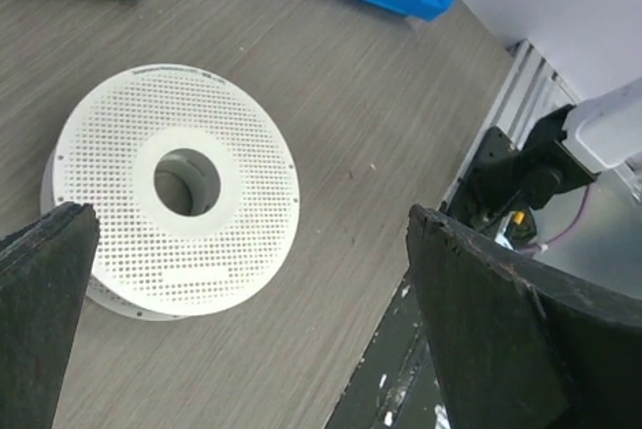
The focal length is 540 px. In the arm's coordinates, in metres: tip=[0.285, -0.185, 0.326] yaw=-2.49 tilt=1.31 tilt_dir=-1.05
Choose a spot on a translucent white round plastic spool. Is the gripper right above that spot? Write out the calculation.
Translucent white round plastic spool: pixel (180, 121)
Going straight down, the gripper lands at: (71, 319)
Gap right in the picture ≈ 0.054 m
Gap up in the picture ≈ 0.147 m
Picture right, in the arm's axes = (cos(yaw), sin(yaw)) = (cos(-2.49), sin(-2.49)) = (-0.795, -0.606)
Picture up, in the arm's axes = (-sin(yaw), cos(yaw)) = (0.606, -0.795)
Move = gap right × picture right + gap up × picture up = 0.054 × (-0.795, -0.606) + 0.147 × (0.606, -0.795) = (0.046, -0.150) m
Goal = tip + move = (0.285, -0.185) + (0.046, -0.150) = (0.331, -0.335) m
Length of the move = √(0.046² + (-0.150)²) = 0.157 m
Lined up (within 0.02 m)? 0.157 ≥ 0.02, so no
